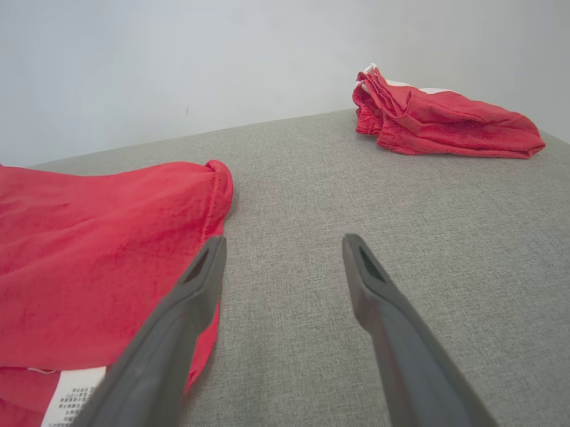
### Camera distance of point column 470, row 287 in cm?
17.5

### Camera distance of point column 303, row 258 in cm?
20.6

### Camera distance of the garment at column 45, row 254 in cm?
19.5

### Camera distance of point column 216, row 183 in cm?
23.8

